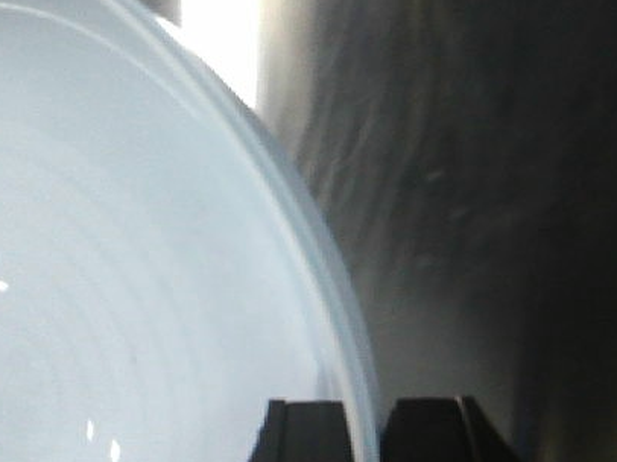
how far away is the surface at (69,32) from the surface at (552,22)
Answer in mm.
181 millimetres.
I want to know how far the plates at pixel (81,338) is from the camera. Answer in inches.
6.1 inches.
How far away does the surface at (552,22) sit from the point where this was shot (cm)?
26.0 centimetres.
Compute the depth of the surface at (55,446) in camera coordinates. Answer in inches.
6.2 inches.
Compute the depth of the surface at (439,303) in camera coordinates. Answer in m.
0.240 metres.
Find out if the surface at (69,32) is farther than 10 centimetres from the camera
Yes.
